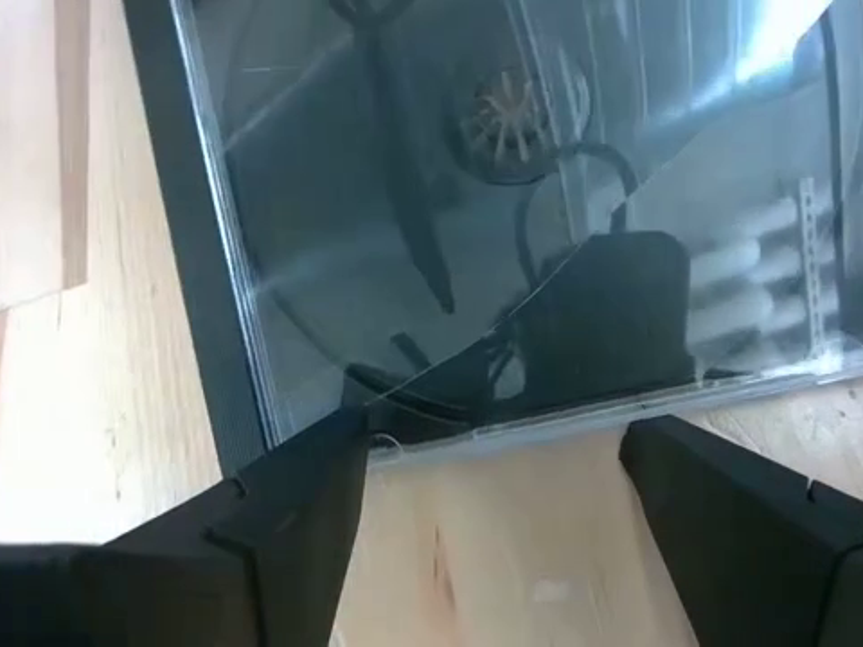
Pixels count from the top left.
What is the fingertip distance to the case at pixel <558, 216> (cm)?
4.0 cm
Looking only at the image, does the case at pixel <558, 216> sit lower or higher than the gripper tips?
higher
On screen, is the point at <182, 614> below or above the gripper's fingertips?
below
